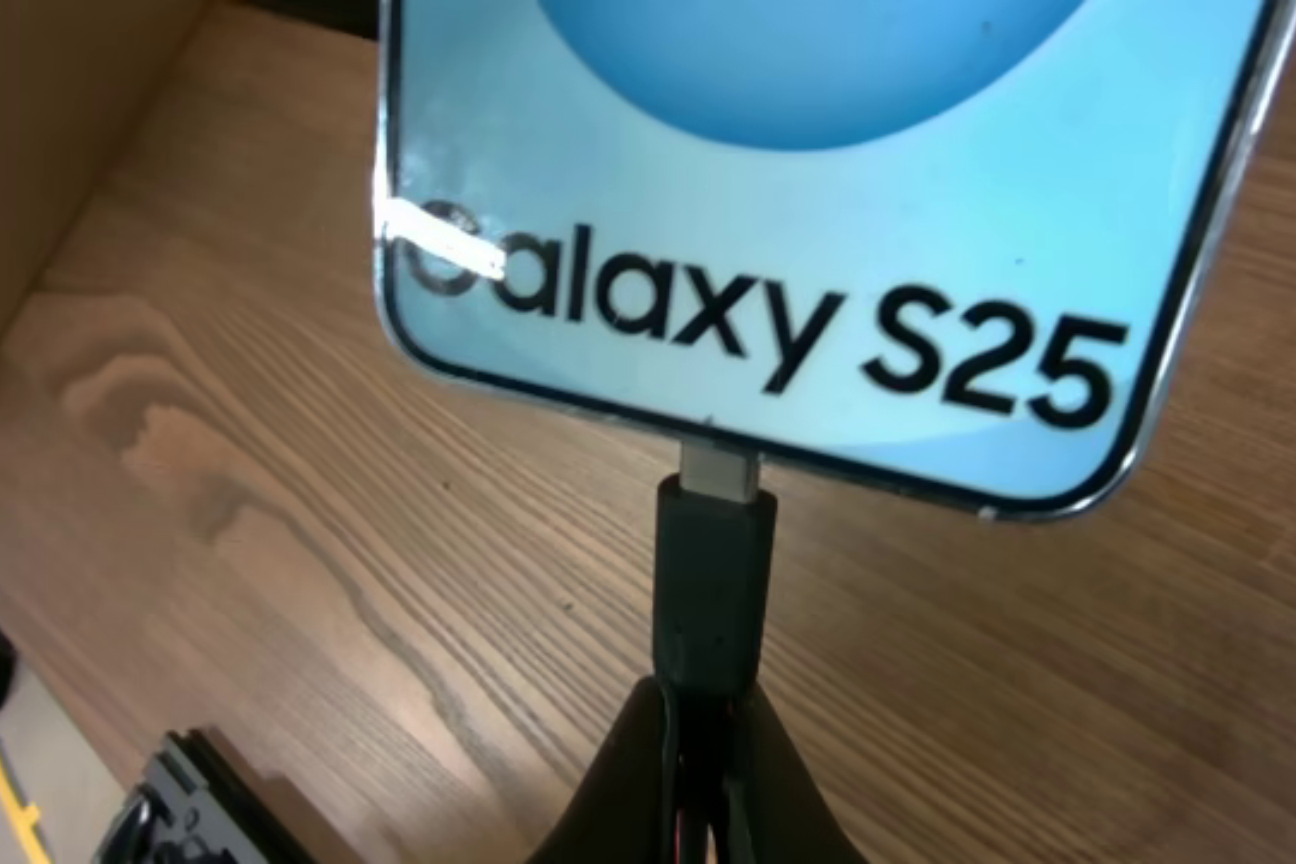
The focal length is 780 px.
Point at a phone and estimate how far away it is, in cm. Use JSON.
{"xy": [807, 231], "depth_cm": 5.9}
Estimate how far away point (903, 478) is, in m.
0.06
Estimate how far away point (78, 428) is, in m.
0.56
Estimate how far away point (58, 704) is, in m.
0.50
